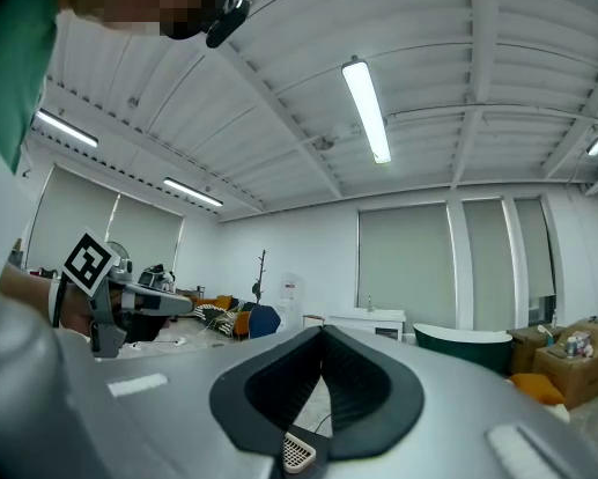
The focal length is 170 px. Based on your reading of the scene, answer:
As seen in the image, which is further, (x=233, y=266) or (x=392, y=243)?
(x=233, y=266)

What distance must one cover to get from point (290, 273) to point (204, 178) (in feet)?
7.447

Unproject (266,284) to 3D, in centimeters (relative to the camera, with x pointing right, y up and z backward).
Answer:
(-68.3, -92.2, -358.6)

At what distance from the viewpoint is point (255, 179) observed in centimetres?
299.7

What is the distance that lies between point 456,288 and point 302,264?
8.461 feet

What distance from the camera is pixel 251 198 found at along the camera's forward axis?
3630 millimetres

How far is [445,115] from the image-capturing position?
3.996 ft

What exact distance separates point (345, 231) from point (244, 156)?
6.619ft

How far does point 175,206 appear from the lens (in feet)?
13.362

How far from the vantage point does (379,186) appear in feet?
8.477

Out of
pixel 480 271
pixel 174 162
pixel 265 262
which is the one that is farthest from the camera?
pixel 265 262

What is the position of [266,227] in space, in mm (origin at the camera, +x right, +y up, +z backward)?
(-746, 278, -4015)

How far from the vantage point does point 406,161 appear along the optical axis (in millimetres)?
2046

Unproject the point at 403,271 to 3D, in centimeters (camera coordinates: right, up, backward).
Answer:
(159.5, -49.6, -238.2)

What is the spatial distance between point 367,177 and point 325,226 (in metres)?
1.150

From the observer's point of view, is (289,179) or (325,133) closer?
(325,133)

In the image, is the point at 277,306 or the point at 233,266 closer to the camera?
the point at 277,306

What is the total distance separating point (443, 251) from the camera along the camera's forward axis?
2107 millimetres

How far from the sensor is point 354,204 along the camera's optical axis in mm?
3023

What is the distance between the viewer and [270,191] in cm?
335.3

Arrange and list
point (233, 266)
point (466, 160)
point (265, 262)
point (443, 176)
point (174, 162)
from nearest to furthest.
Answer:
point (466, 160) → point (443, 176) → point (174, 162) → point (265, 262) → point (233, 266)

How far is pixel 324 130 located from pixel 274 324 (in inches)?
98.64

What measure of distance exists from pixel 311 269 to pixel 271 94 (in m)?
2.633
